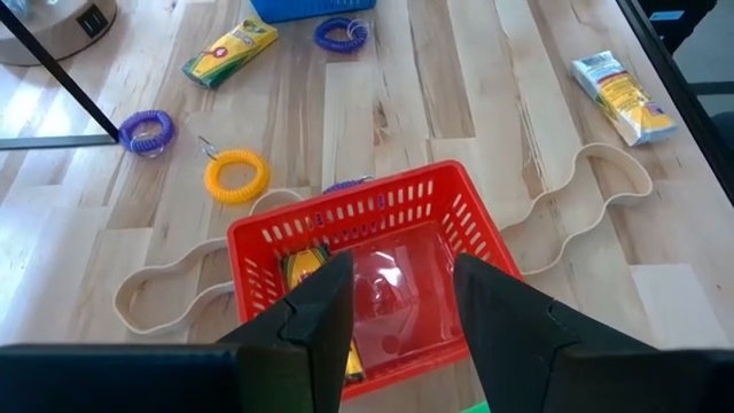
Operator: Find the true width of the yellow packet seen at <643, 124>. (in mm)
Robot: 36
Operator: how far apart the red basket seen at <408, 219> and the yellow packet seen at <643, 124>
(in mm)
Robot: 207
